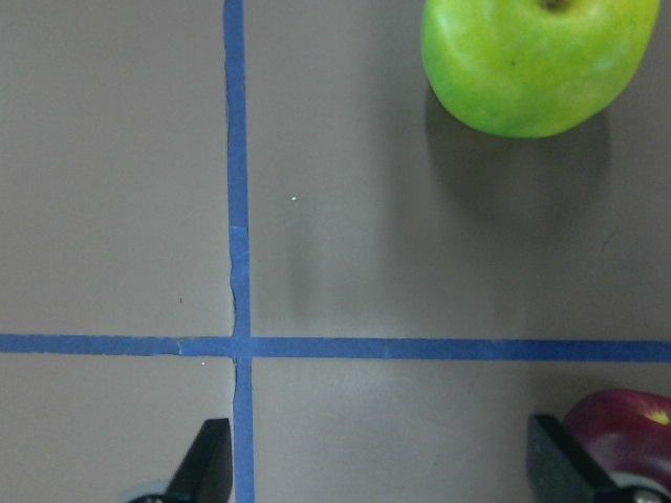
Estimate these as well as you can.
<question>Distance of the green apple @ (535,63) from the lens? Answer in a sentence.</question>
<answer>It's about 15.6 cm away.</answer>
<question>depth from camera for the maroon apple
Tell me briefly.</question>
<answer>17.6 cm, roughly.</answer>
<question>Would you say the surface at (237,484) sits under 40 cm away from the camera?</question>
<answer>yep</answer>
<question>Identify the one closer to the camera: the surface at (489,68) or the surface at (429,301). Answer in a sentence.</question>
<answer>The closer one is the surface at (489,68).</answer>
